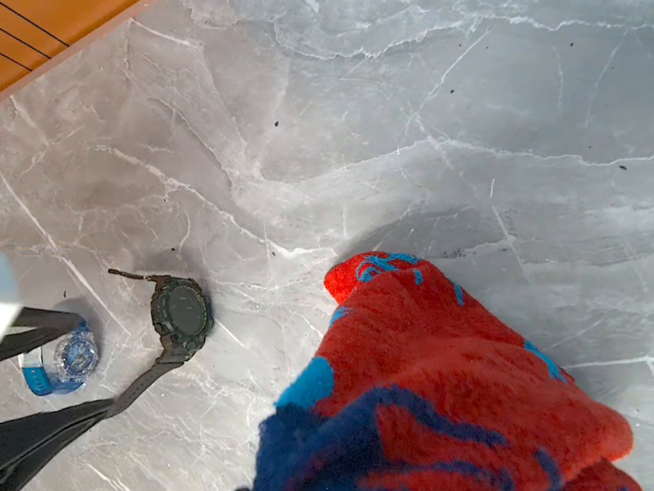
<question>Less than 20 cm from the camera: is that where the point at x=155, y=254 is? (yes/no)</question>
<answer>no</answer>
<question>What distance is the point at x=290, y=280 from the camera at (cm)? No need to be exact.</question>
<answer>38 cm</answer>
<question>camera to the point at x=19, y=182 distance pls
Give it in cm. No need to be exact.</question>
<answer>56 cm</answer>
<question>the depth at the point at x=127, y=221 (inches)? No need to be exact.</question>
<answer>18 in</answer>
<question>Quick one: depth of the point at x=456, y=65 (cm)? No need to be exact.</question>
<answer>35 cm</answer>
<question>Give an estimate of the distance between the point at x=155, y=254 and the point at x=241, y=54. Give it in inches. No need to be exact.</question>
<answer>7 in</answer>
